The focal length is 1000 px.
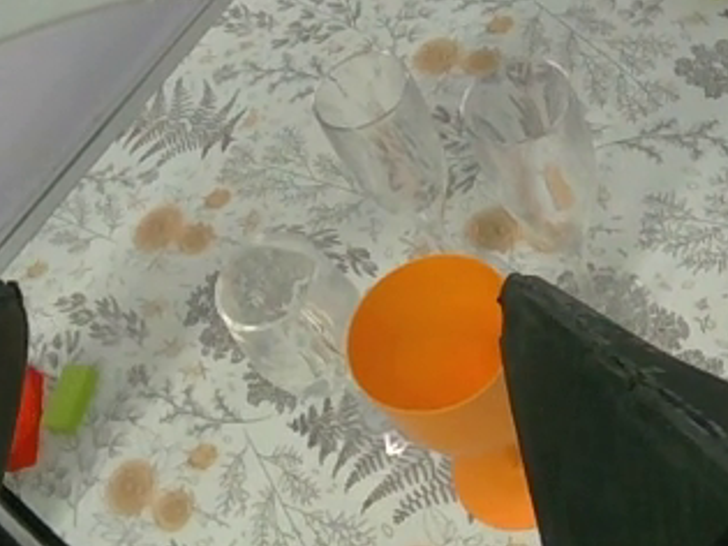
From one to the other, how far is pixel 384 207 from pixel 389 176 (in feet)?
0.113

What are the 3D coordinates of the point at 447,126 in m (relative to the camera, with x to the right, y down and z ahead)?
(0.061, -0.112, 0.760)

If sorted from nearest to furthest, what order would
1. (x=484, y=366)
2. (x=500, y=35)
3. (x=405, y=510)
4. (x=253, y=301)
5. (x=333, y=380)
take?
1. (x=484, y=366)
2. (x=405, y=510)
3. (x=333, y=380)
4. (x=253, y=301)
5. (x=500, y=35)

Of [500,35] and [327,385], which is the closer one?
[327,385]

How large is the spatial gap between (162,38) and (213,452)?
46.1cm

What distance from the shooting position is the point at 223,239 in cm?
77.7

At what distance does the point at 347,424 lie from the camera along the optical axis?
2.154 ft

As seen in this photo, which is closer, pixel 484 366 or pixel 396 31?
pixel 484 366

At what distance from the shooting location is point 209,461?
0.675 metres

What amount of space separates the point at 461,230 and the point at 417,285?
0.697 ft

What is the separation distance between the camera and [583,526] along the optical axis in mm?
117

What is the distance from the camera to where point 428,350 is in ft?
1.678

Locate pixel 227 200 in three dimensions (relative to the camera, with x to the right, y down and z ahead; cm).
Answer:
(-11.1, -5.9, 79.7)

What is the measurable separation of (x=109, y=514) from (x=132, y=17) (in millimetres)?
518

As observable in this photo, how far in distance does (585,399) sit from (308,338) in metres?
0.575

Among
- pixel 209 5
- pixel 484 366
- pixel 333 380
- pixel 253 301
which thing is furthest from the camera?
pixel 209 5

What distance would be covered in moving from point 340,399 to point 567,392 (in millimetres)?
552

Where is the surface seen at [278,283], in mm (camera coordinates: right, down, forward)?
(-63, 7, 724)

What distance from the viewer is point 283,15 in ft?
2.948

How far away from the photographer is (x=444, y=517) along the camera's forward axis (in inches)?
23.70

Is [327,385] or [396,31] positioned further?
[396,31]

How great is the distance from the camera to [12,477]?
725mm

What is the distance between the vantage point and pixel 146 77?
93.6cm
